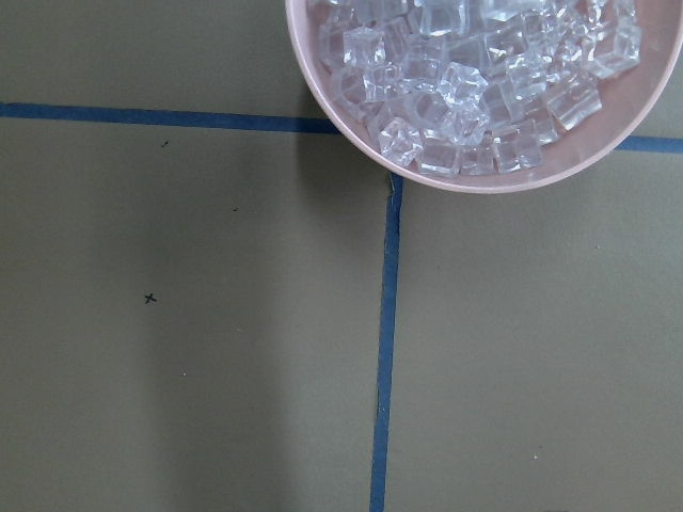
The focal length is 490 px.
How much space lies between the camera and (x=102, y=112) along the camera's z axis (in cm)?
33.7

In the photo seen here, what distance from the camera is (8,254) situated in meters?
0.342

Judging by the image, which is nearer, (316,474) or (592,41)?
(592,41)

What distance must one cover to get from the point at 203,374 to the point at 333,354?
0.093 m

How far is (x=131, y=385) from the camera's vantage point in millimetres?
349

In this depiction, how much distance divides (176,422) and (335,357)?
0.402ft

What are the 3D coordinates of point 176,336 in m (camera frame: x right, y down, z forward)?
(-0.117, 0.058, 0.347)

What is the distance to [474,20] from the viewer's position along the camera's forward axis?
280 millimetres

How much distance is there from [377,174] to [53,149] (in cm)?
22.3

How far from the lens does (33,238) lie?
0.342 meters

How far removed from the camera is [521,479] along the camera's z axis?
1.171 ft

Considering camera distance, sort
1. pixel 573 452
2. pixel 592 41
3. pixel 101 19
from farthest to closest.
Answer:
pixel 573 452 > pixel 101 19 > pixel 592 41

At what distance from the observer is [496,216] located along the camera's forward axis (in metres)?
0.345

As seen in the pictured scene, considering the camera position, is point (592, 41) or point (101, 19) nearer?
point (592, 41)

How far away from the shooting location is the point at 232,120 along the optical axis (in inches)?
13.31

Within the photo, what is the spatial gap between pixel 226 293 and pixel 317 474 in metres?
0.145

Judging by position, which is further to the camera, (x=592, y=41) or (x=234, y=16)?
(x=234, y=16)

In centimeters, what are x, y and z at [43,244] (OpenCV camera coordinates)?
(-20.8, -0.7, 34.2)

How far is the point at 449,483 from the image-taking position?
356 millimetres

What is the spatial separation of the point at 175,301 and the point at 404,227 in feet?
0.553

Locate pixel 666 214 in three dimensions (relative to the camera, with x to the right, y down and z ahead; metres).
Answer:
(0.228, -0.028, 0.346)

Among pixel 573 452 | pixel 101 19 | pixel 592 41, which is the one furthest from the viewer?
pixel 573 452

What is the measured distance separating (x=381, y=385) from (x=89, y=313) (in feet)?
0.695
